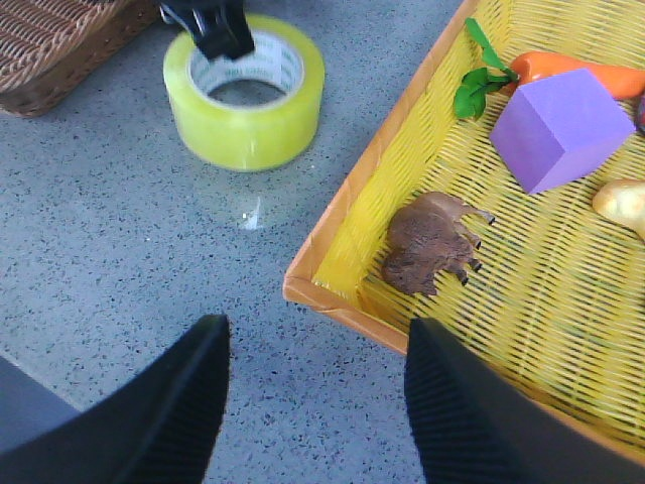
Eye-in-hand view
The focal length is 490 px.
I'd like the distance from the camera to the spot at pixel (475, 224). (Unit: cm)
The camera is 35.2 centimetres from the spot at pixel (475, 224).
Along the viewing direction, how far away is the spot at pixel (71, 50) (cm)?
The depth is 37.3 centimetres.
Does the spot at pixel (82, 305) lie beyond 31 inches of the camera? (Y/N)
N
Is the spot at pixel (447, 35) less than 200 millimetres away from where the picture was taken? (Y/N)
N
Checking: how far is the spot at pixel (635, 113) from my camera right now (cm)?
Roughly 42.6 centimetres from the viewpoint.
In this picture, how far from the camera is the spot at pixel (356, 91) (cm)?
Roughly 42.6 centimetres.
